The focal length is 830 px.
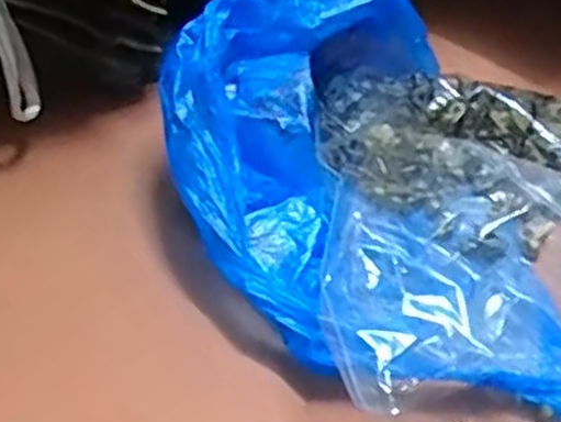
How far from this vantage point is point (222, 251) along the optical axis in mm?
344

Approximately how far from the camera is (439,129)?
428 millimetres

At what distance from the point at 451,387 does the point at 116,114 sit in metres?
0.23

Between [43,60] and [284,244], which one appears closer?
[284,244]

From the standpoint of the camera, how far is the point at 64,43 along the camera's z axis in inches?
16.85

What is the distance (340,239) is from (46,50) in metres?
0.18

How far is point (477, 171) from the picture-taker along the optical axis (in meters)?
0.42

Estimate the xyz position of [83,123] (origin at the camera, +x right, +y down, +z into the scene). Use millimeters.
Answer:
(-105, -47, 438)

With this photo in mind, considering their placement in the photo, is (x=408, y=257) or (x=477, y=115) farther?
(x=477, y=115)

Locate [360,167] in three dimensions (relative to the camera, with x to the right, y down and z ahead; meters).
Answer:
(0.040, -0.022, 0.415)

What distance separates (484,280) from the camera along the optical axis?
0.37m

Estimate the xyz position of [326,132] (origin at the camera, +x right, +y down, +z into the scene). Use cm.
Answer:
(2.4, -4.0, 42.4)

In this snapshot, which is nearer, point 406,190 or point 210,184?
point 210,184

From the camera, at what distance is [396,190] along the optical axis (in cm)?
40.8

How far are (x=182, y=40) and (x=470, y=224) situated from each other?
0.533 ft

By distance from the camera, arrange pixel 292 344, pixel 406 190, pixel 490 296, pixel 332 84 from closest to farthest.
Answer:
pixel 292 344 → pixel 490 296 → pixel 406 190 → pixel 332 84

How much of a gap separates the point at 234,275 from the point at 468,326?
0.337 feet

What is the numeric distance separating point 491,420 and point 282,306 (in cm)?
9.2

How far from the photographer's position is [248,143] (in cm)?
37.8

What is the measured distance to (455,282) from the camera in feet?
1.22

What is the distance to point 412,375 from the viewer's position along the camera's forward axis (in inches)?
12.59

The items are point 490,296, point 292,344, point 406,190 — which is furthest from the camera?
point 406,190

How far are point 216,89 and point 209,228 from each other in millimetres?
68
